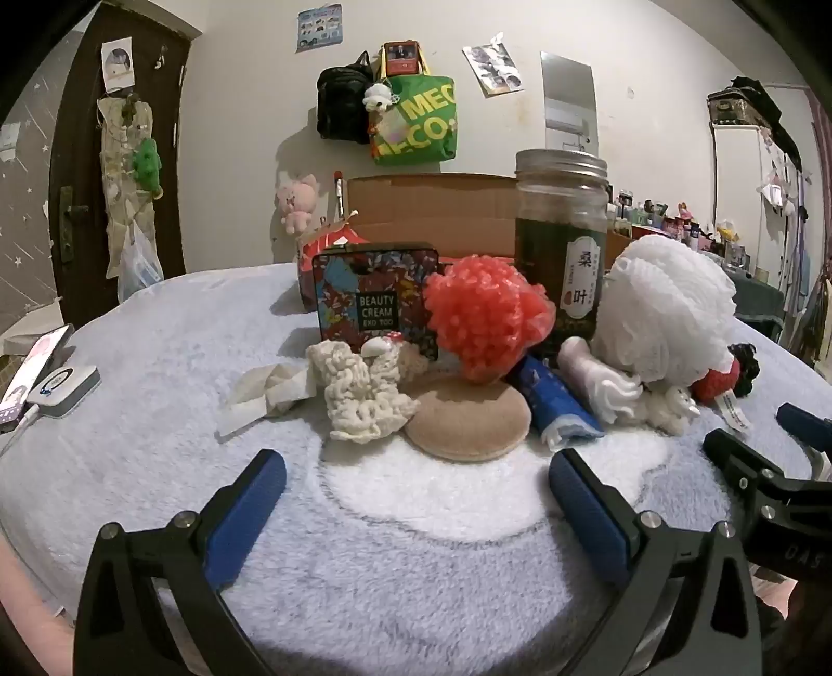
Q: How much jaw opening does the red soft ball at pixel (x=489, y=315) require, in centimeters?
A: Something like 4.4 centimeters.
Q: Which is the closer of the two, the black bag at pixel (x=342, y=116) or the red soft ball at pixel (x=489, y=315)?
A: The red soft ball is closer to the camera.
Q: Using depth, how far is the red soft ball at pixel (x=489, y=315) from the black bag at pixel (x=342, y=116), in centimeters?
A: I'd say 121.4 centimeters.
